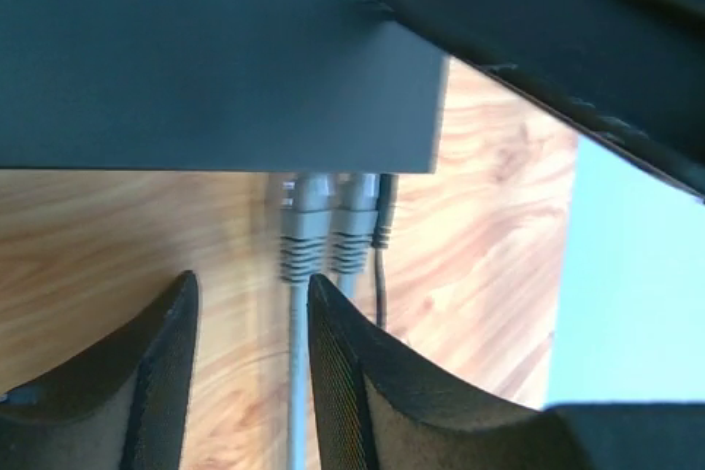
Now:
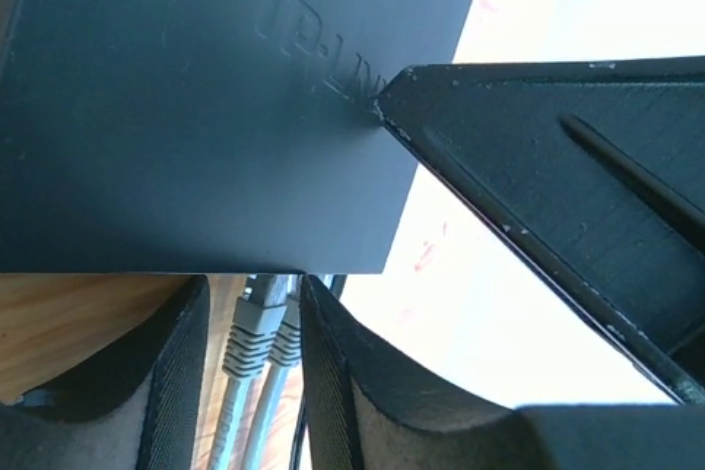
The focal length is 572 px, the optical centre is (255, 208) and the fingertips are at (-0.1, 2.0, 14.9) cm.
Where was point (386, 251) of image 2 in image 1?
[428, 150]
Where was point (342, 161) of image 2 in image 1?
[351, 60]
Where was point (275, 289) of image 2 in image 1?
[311, 196]
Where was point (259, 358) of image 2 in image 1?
[311, 263]
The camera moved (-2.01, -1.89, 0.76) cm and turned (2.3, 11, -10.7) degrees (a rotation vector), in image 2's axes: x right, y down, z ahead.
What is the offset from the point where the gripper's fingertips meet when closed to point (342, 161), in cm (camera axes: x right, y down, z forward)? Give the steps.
In image 1: (351, 60)
Lens distortion: small
Corrected for the turn = (351, 60) rotated by (-2.3, -11, 10.7) degrees = (263, 96)
Disparity in x = 263 - 342 = -79 px
Pixels from centre = 263 - 255 = 8 px
Depth = (focal length * move right - pixels from centre * move ahead) / disparity = (572 * (-2.01) - 8 * 0.76) / (-79) = (-1149.72 - 6.08) / (-79) = -1155.8 / (-79) = 14.6 cm
Right of the camera = (x - centre x) * depth / focal length = (342 - 255) * 14.6 / 572 = 2.2 cm
Down from the camera = (y - centre y) * depth / focal length = (161 - 208) * 14.6 / 572 = -1.2 cm
From the fingertips = (right, down, depth) - fingertips = (2.2, -1.2, 14.6) - (-0.1, 2.0, 14.9) = (2.3, -3.2, -0.3) cm
Would closing now pinch that exact spot? no
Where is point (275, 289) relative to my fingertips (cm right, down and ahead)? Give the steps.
In image 1: (311, 196)
Lens distortion: small
Corrected for the turn = (311, 196) rotated by (-2.3, -11, 10.7) degrees = (201, 219)
Disparity in x = 201 - 275 = -74 px
Pixels from centre = 201 - 255 = -54 px
Depth = (focal length * move right - pixels from centre * move ahead) / disparity = (572 * (-2.01) - (-54) * 0.76) / (-74) = (-1149.72 - (-41.04)) / (-74) = -1108.68 / (-74) = 15.0 cm
Right of the camera = (x - centre x) * depth / focal length = (275 - 255) * 15.0 / 572 = 0.5 cm
Down from the camera = (y - centre y) * depth / focal length = (289 - 208) * 15.0 / 572 = 2.1 cm
From the fingertips = (right, down, depth) - fingertips = (0.5, 2.1, 15.0) - (-0.1, 2.0, 14.9) = (0.6, 0.1, 0.1) cm
Would closing now pinch that exact spot? yes
